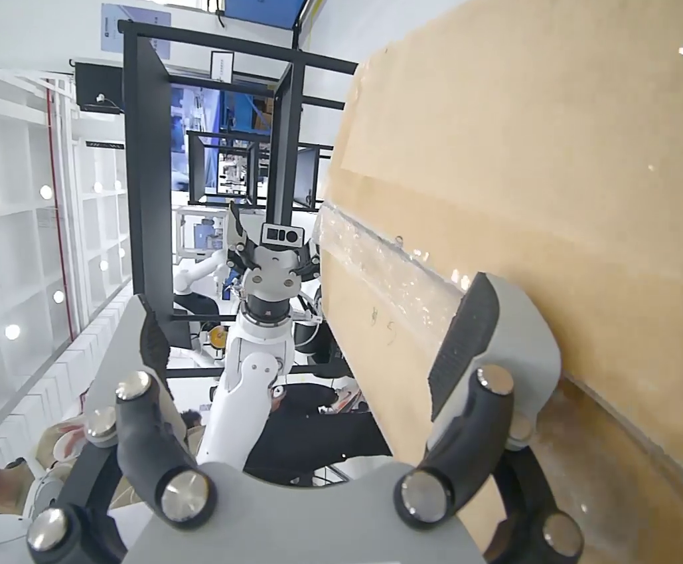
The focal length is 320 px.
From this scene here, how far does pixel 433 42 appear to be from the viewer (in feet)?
0.527

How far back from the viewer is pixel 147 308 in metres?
0.104

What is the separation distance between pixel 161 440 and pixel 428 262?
0.404 ft

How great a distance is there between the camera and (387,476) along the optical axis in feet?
0.208

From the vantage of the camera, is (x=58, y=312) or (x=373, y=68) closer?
(x=373, y=68)

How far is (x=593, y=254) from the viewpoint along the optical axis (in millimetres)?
87

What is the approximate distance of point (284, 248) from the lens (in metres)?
0.463

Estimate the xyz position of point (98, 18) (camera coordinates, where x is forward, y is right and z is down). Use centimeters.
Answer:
(235.8, -208.2, -224.3)

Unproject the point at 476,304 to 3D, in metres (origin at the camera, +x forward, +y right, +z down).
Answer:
(0.092, 0.037, 0.008)

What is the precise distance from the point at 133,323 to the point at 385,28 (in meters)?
2.271

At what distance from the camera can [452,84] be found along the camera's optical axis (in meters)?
0.142

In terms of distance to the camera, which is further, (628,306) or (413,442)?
(413,442)

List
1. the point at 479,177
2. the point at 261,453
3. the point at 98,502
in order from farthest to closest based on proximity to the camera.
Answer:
the point at 261,453
the point at 479,177
the point at 98,502

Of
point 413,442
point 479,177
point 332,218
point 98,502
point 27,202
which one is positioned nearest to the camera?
point 98,502

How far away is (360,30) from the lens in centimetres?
208.5

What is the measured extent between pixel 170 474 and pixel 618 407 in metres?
0.103

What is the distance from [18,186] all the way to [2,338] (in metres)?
1.912

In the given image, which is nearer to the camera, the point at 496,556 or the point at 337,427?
the point at 496,556

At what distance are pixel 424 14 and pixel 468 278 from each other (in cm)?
186.6

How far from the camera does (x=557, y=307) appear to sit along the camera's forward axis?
0.097 meters

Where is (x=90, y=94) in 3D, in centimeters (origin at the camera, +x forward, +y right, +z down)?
(251.7, -221.7, -162.9)

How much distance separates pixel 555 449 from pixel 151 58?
0.903 m

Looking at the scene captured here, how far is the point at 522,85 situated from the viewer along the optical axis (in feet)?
0.356
